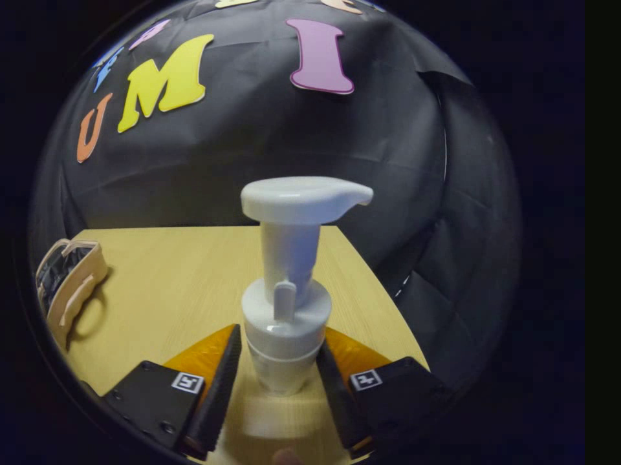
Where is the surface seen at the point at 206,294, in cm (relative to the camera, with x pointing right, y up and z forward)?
(-15.9, -10.9, 28.8)

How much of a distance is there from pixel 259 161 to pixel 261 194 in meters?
0.50

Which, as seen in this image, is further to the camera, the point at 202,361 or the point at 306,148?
the point at 306,148

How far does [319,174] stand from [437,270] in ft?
1.86

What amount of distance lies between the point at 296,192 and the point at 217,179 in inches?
20.96

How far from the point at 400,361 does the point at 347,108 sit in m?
0.60

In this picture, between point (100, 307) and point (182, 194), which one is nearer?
point (100, 307)

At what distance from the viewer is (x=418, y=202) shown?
2.158ft

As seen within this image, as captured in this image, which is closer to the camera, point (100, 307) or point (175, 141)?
point (100, 307)

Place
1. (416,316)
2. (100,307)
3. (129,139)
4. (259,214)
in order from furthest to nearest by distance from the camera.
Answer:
(416,316)
(129,139)
(100,307)
(259,214)

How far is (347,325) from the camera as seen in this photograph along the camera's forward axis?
258 millimetres

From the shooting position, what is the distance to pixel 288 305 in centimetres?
8.4

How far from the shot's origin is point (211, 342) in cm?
10.1

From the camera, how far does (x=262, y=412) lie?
12.4 centimetres

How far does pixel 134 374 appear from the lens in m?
0.05

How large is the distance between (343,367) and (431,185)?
2.415 ft

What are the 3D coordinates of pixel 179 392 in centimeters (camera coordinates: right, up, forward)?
(-4.7, -7.0, 4.6)

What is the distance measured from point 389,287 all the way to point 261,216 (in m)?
0.88

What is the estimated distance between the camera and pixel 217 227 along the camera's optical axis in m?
0.54

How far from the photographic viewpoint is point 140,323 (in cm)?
20.0

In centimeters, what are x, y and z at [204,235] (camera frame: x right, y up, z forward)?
(-26.5, -0.4, 48.7)

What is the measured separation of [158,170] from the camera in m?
0.47

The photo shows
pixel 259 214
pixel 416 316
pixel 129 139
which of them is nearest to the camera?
pixel 259 214
